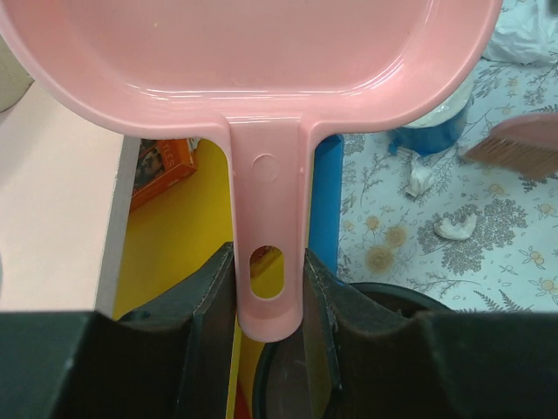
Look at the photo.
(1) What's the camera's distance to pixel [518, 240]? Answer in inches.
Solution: 17 inches, roughly.
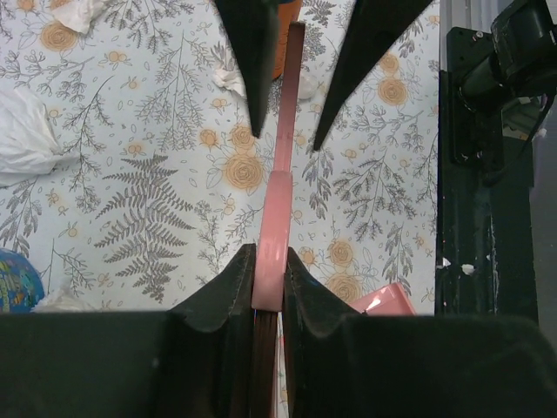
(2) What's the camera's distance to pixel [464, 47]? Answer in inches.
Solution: 18 inches, roughly.
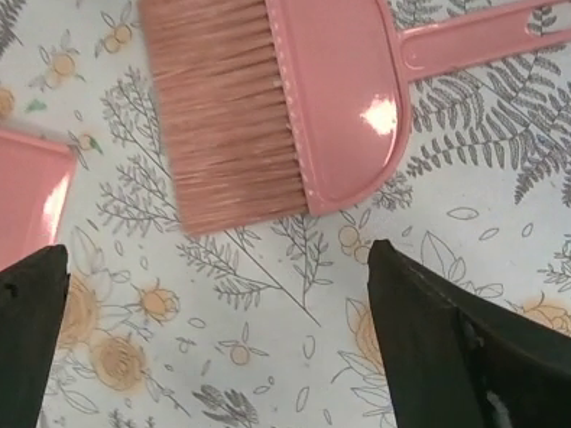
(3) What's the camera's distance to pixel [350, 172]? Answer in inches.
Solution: 10 inches, roughly.
